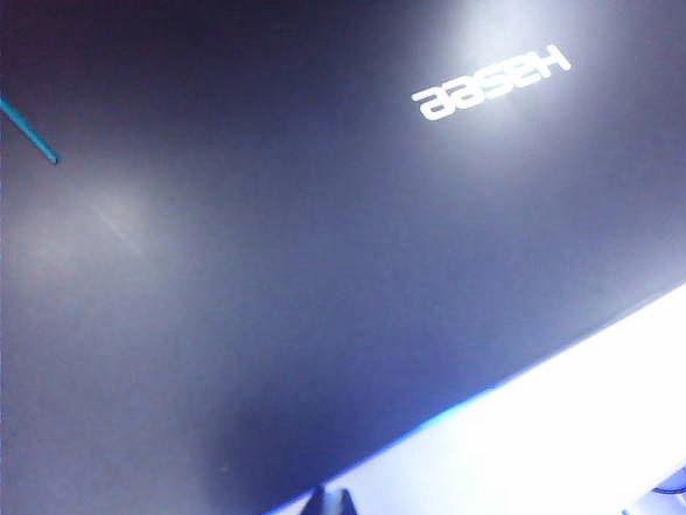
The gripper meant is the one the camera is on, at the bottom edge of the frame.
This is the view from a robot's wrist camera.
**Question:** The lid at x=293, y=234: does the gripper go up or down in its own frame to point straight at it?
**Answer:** It's up in the gripper's frame.

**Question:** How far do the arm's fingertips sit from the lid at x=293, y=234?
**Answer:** Close to 2.5 in.

